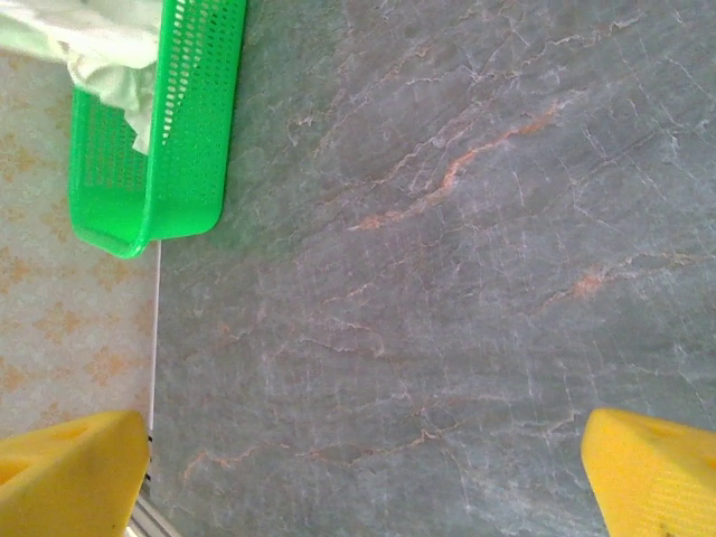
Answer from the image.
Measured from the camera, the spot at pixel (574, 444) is 243 millimeters away.
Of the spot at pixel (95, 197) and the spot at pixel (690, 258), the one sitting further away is the spot at pixel (95, 197).
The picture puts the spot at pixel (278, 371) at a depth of 421 millimeters.
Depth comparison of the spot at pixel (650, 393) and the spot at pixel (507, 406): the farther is the spot at pixel (507, 406).
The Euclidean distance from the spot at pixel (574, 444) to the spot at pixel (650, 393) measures 51 millimeters.
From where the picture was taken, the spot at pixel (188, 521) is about 535 millimeters away.
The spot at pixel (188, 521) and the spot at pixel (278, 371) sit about 277 millimeters from each other.
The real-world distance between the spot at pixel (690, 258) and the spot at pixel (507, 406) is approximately 129 millimeters.
